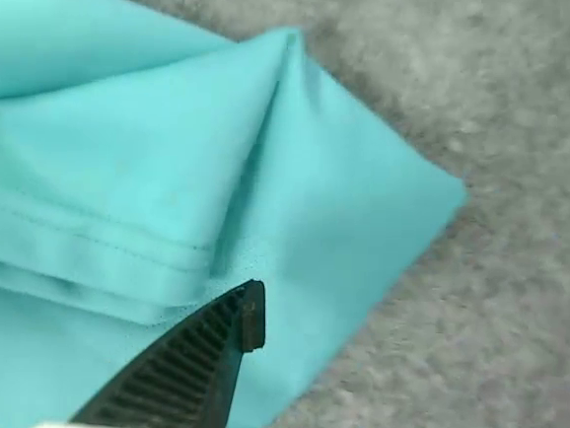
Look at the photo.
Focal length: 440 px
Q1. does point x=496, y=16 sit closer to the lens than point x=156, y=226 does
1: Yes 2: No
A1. 1

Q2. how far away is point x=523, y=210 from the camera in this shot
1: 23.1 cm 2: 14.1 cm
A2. 2

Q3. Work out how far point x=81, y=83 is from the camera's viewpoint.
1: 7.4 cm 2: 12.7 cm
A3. 2

